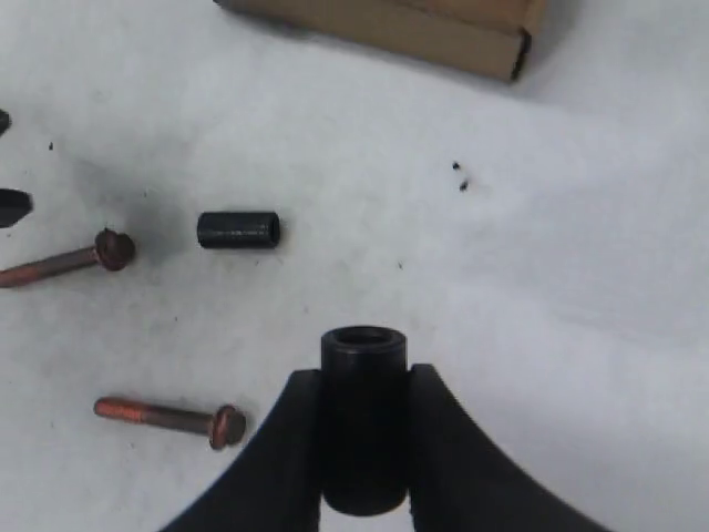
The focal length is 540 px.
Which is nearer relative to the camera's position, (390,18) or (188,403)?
(390,18)

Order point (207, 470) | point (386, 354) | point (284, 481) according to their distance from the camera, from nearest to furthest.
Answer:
point (284, 481)
point (386, 354)
point (207, 470)

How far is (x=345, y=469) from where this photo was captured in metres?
0.102

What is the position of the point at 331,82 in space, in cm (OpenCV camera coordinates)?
(-1.2, -7.4, 25.1)

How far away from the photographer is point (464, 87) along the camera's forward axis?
242mm

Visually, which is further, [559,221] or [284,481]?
[559,221]

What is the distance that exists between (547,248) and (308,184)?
0.361 feet

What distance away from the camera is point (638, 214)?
22.9 cm

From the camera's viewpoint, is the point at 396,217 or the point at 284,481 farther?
the point at 396,217

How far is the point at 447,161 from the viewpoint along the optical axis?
241 millimetres

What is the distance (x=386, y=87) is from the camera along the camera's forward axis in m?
0.247

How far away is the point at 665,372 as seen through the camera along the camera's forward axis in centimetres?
22.5

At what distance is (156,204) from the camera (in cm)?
26.2

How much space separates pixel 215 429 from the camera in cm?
23.7

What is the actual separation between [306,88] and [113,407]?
173 mm

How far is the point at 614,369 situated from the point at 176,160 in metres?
0.218

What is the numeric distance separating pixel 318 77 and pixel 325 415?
0.184 m

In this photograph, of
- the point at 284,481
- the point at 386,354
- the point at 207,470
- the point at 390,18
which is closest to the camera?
the point at 284,481

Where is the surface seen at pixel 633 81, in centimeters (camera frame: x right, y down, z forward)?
(11.6, -6.8, 23.1)

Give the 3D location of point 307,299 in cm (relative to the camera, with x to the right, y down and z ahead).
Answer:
(-2.4, 2.7, 24.9)

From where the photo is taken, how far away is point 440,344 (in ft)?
0.786

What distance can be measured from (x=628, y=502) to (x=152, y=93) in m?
0.280

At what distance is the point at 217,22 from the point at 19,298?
6.60 inches
